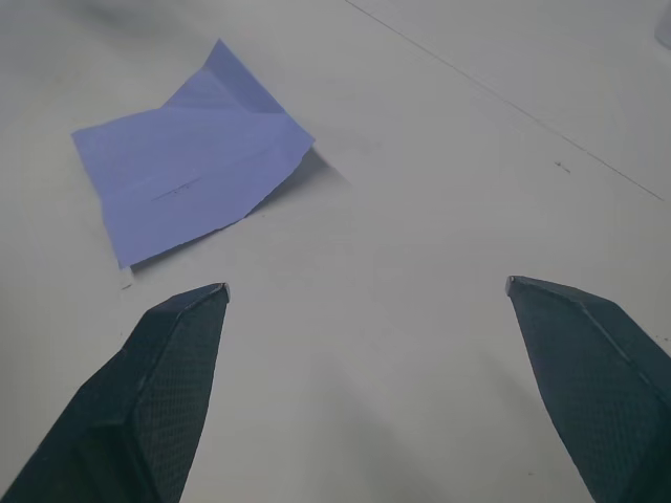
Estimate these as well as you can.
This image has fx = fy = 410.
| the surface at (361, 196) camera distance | 24.7 centimetres |
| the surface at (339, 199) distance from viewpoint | 24.5 centimetres |
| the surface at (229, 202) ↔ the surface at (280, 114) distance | 7.6 centimetres |
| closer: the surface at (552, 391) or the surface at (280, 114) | The surface at (552, 391) |
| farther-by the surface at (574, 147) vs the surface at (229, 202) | 6.1 centimetres |
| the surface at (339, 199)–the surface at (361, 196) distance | 1.3 centimetres |
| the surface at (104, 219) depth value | 22.3 centimetres |
